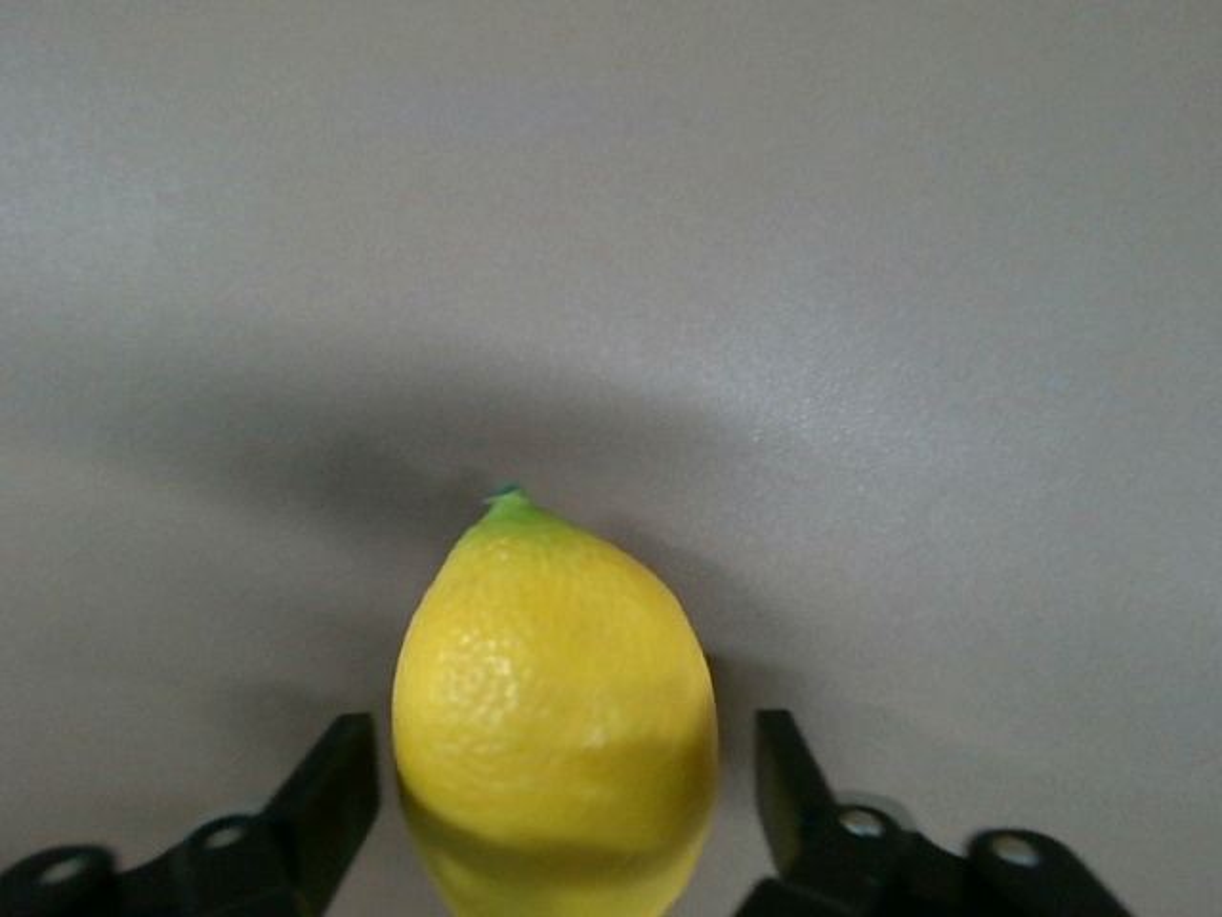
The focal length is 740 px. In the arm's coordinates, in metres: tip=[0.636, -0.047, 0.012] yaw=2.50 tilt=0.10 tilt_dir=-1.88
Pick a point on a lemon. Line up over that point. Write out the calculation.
Lemon: at (554, 717)
Spot straight below the gripper: (567, 730)
Offset right in the image ~ 0.001 m
Offset up in the image ~ 0.020 m
Image right, in the arm's axes = (cos(yaw), sin(yaw)) = (cos(2.50), sin(2.50)) = (-0.801, 0.598)
Image up, in the arm's axes = (-sin(yaw), cos(yaw)) = (-0.598, -0.801)
Move = offset right * image right + offset up * image up = 0.001 * (-0.801, 0.598) + 0.020 * (-0.598, -0.801) = (-0.013, -0.015) m
Goal = tip + move = (0.636, -0.047) + (-0.013, -0.015) = (0.623, -0.062) m
Length of the move = sqrt((-0.013)**2 + (-0.015)**2) = 0.01985 m
Lined up already (within 0.02 m)? 0.01985 < 0.02, so yes
